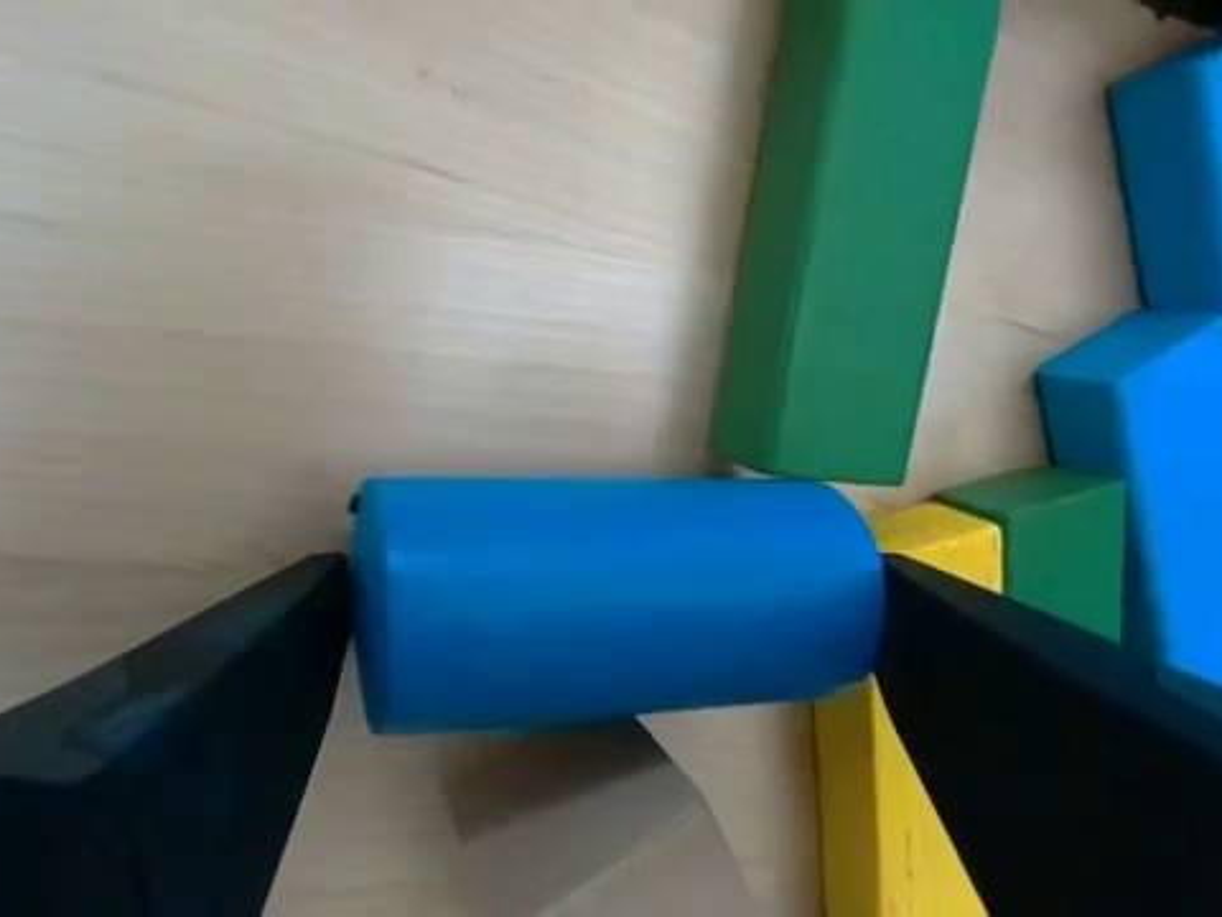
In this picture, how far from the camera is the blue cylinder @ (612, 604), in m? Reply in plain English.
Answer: In camera coordinates, the blue cylinder @ (612, 604) has a depth of 0.09 metres.
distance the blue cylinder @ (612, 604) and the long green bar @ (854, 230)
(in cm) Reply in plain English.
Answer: The segment joining the blue cylinder @ (612, 604) and the long green bar @ (854, 230) has a length of 6 centimetres.
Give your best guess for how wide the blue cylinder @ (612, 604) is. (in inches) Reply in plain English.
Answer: The real-world width of the blue cylinder @ (612, 604) is close to 1 inch.
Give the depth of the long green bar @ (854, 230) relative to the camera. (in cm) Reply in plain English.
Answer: The range from the camera to the long green bar @ (854, 230) is 10 centimetres.
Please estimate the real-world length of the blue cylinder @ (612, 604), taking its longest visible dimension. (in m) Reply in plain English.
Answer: Tip to tip, the blue cylinder @ (612, 604) measures about 0.06 metres.
